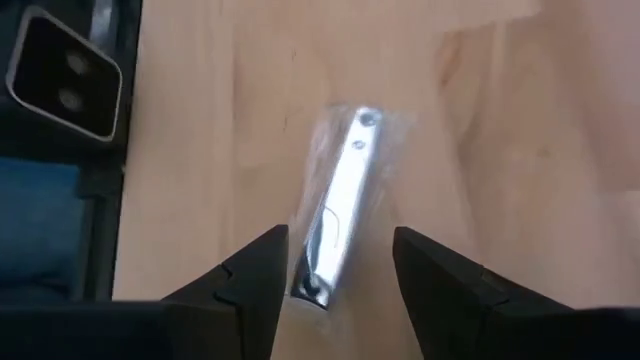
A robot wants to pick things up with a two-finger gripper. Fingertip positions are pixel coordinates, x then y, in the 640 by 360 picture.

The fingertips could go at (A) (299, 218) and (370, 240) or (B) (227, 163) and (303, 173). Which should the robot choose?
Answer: A

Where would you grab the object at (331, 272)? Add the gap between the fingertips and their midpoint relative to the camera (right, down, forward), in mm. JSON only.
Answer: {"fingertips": [[297, 197], [385, 213]], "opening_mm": 36, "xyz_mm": [9, 9, 129]}

